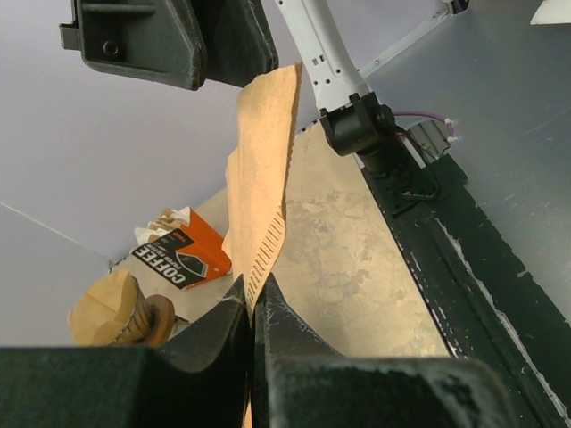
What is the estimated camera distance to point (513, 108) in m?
0.533

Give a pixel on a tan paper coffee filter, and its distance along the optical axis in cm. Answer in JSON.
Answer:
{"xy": [264, 169], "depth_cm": 11.2}

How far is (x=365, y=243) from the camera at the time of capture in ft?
1.864

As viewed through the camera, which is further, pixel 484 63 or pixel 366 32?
pixel 366 32

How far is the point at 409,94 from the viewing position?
68.3cm

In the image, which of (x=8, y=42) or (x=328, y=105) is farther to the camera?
(x=8, y=42)

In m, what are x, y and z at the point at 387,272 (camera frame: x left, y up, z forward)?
(-0.137, -0.079, 0.520)

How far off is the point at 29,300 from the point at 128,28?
0.863 metres

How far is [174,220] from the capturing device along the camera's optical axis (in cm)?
66.5

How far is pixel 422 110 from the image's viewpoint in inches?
25.18

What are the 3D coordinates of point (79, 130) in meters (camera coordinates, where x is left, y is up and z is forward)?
(0.433, 0.175, 0.794)

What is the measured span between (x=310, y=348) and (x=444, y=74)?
68.4 centimetres

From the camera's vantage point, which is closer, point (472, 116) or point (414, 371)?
point (414, 371)

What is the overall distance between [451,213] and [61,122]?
0.755 m

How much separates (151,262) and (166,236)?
89 mm

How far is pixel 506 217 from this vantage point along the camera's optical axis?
1.499 ft

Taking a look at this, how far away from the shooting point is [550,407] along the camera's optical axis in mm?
342

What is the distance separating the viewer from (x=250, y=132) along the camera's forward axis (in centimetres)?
12.0
